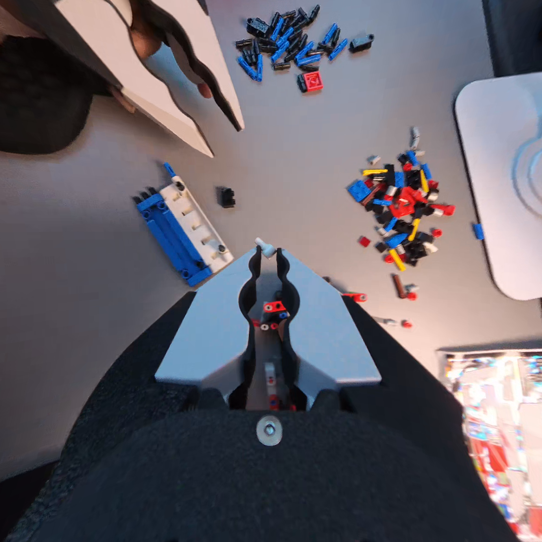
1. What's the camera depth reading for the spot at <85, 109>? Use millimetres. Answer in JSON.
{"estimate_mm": 207}
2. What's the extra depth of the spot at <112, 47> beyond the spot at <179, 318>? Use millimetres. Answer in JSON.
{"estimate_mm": 49}
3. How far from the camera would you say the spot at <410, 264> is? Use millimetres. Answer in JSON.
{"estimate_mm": 219}
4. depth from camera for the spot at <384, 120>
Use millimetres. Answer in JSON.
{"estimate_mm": 229}
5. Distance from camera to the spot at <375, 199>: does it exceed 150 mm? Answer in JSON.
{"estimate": true}
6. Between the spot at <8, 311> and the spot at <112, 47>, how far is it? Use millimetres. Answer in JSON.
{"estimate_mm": 228}
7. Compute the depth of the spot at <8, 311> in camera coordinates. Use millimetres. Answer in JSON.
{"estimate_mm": 201}
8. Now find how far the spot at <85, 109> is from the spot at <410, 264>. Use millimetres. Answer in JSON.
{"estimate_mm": 336}
